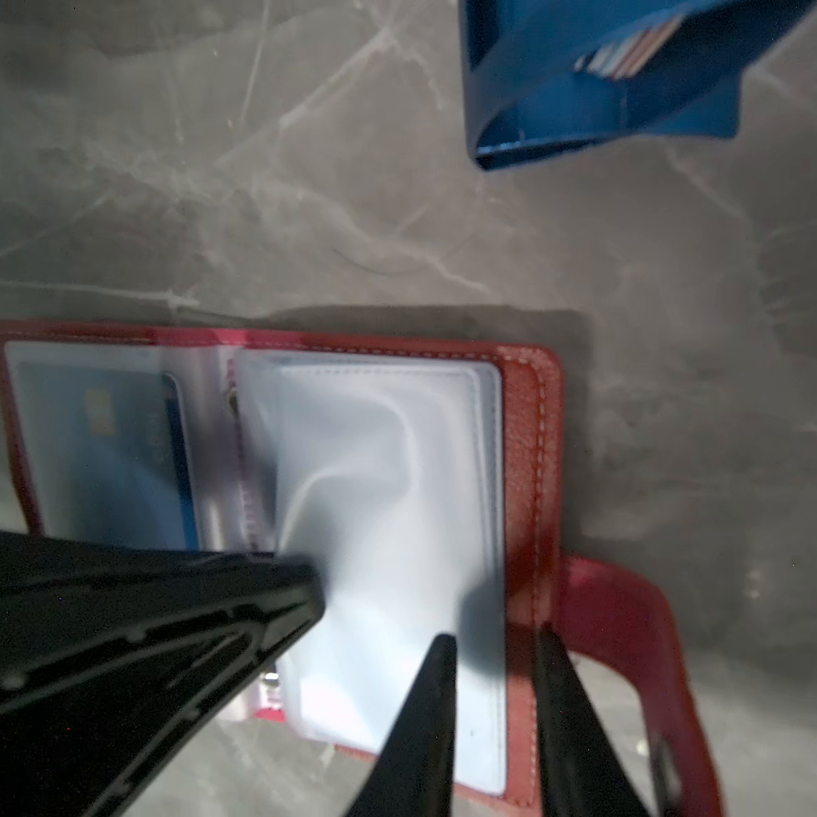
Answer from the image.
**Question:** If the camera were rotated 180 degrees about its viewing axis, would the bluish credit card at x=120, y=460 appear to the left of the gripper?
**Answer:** no

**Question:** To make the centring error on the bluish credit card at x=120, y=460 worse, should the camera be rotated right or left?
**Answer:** right

